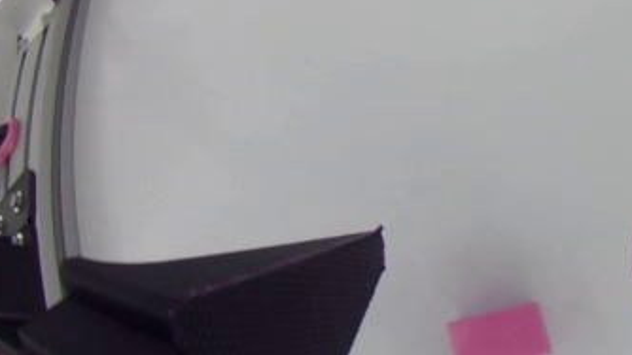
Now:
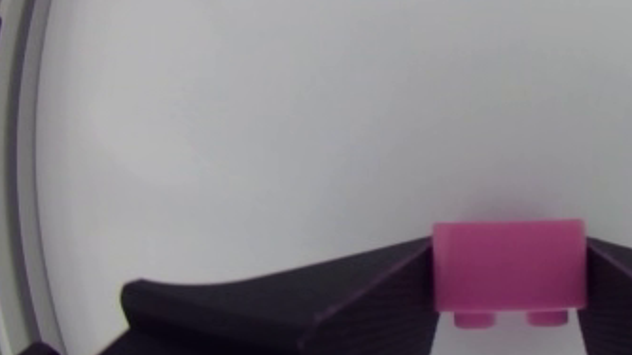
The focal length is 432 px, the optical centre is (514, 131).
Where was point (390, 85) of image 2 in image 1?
[390, 226]
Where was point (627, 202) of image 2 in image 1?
[569, 282]
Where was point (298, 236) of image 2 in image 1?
hidden
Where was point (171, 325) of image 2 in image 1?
on the gripper
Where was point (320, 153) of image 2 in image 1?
hidden
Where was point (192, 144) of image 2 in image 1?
hidden
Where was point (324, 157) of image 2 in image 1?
hidden
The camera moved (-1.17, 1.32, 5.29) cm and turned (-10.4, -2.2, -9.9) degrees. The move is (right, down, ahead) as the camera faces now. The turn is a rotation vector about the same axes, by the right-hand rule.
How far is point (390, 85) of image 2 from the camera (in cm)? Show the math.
Match in image 1: (390, 226)
Lens distortion: too large to triangulate
Estimated depth ~ 12.6 cm
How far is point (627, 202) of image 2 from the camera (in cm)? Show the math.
Match in image 1: (569, 282)
Lens distortion: too large to triangulate
Estimated depth ~ 11.9 cm
